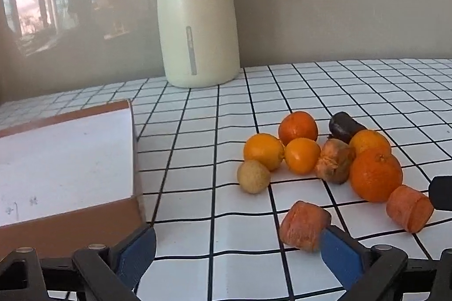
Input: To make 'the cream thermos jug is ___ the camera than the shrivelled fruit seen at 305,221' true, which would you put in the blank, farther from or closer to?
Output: farther from
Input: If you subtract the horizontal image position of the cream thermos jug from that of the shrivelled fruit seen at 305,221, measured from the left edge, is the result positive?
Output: yes
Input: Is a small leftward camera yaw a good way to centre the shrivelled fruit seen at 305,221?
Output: no
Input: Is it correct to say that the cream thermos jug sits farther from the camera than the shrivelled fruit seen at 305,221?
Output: yes
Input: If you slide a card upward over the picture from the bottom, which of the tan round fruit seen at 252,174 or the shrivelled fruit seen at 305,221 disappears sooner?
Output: the shrivelled fruit
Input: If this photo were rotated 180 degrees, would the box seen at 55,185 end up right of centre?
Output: yes
